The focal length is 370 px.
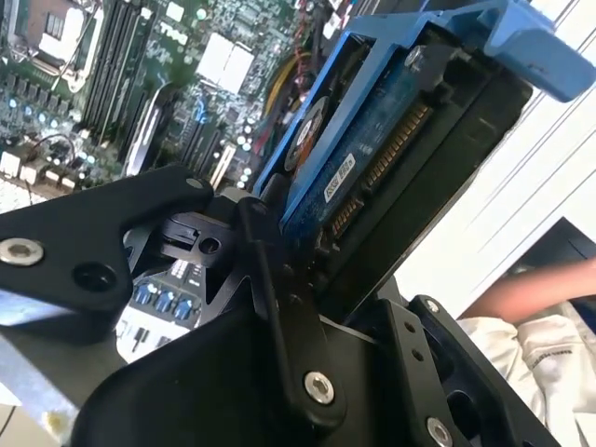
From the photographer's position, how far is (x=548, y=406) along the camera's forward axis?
24.05 inches

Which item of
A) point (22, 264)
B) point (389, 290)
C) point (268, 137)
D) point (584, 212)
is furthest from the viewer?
point (584, 212)

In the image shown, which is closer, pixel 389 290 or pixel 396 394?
pixel 396 394

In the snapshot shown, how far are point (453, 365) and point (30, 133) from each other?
0.459 meters

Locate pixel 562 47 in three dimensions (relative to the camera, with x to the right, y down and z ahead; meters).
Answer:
(0.050, -0.033, 0.069)

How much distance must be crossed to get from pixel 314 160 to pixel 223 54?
0.285 m

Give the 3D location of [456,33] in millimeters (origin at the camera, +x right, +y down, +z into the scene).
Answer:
(38, -45, 86)

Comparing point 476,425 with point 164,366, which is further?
point 476,425

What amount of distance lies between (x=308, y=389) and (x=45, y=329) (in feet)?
0.150

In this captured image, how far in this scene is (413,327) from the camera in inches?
3.76

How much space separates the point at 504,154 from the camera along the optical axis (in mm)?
424

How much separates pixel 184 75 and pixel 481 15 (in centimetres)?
34.0

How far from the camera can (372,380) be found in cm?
8.2

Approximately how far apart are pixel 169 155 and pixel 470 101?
0.377 meters

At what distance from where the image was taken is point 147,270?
0.322 feet

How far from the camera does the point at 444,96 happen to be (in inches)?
3.21

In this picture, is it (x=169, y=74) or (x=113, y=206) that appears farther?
(x=169, y=74)

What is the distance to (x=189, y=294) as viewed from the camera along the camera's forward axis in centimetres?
36.7

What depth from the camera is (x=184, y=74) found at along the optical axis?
366 millimetres

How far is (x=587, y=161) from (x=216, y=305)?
49.3cm

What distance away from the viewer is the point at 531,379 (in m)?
0.647

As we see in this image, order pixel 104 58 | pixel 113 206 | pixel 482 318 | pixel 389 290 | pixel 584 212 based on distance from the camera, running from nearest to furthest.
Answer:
pixel 113 206
pixel 389 290
pixel 104 58
pixel 584 212
pixel 482 318

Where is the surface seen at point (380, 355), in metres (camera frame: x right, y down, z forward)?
(0.020, 0.032, 0.089)
